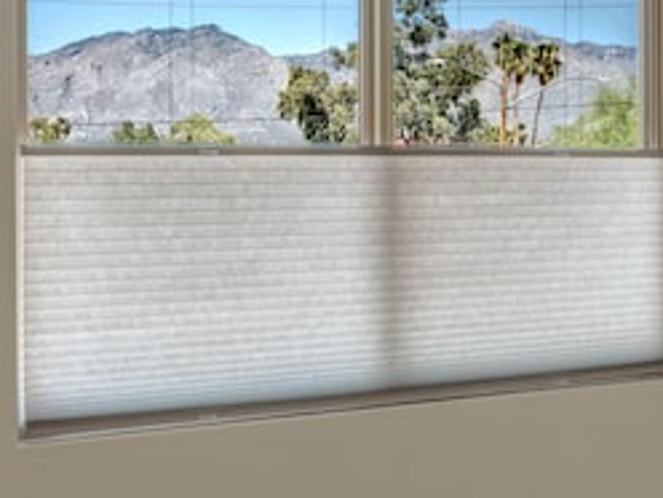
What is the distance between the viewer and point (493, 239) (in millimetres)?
3231

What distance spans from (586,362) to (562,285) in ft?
0.77

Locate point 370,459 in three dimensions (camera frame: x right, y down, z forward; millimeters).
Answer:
(100, 521, 3065)

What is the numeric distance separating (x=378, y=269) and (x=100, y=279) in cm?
71

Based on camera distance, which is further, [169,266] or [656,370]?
[656,370]

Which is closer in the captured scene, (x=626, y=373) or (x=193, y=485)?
(x=193, y=485)

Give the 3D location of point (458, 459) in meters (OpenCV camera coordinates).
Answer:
(0.33, 0.54, 3.17)

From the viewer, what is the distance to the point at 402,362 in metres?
3.14

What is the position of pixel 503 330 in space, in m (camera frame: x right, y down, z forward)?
(0.47, 0.22, 3.26)

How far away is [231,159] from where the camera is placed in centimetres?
290

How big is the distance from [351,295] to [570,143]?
816 mm

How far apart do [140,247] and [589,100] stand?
1.37 m

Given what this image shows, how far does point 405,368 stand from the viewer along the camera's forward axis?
10.3 feet

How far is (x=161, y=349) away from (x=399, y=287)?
2.09ft

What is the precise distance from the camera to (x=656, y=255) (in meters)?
3.48

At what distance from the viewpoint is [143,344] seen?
9.33 ft

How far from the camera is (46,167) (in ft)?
8.98

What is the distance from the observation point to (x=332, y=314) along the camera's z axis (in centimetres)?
305

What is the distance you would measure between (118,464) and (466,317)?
0.97 m

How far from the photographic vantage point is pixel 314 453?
3.00m
